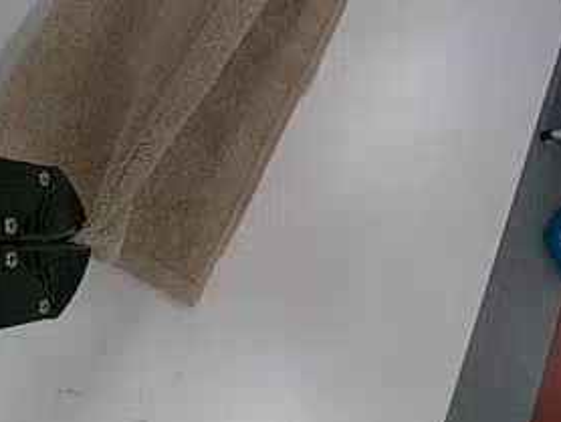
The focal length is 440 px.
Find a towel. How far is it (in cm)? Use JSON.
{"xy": [214, 182], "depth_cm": 30.7}
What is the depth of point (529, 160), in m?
1.77
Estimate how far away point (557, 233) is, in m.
1.76
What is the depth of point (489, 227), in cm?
42.7
